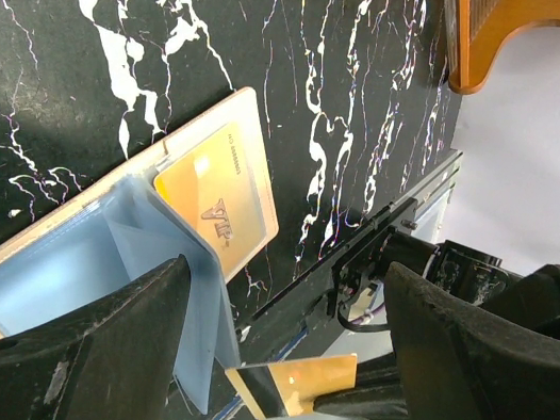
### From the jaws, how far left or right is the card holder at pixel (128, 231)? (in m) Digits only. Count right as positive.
-0.062

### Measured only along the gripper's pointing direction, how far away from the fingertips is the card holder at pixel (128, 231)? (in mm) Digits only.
19

